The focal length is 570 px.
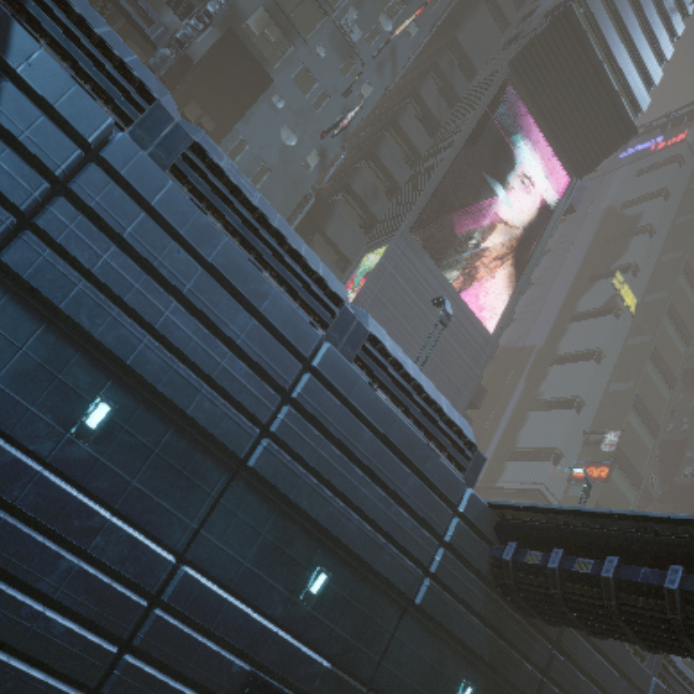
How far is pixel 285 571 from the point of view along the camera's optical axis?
39.4 ft

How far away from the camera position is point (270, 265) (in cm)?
1345

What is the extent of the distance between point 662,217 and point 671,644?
65.9 metres

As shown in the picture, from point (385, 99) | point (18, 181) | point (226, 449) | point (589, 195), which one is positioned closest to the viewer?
point (18, 181)

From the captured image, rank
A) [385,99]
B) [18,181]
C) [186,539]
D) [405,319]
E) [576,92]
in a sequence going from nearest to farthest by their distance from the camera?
1. [18,181]
2. [186,539]
3. [405,319]
4. [576,92]
5. [385,99]

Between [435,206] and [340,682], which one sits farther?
[435,206]

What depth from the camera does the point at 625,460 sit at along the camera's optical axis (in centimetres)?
5366

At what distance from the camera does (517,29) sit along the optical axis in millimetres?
43976

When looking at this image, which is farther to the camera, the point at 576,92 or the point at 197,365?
the point at 576,92

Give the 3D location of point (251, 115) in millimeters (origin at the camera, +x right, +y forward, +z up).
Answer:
(-4751, 28834, 10742)

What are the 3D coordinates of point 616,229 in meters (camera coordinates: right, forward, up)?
(29.89, 71.59, 12.49)

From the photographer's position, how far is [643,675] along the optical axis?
782 inches

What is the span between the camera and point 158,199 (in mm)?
11466

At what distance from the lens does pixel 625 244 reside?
68456 mm

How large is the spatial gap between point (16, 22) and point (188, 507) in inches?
363

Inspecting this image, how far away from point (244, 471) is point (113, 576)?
11.1ft

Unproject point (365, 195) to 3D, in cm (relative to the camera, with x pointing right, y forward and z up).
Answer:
(82, 3479, 835)

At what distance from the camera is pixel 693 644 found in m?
12.3

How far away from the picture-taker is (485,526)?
52.3ft

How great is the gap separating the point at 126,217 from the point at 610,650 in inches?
778

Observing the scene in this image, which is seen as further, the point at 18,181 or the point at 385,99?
the point at 385,99

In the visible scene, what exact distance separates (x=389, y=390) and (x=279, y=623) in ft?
21.2

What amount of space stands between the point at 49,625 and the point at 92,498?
7.60 feet
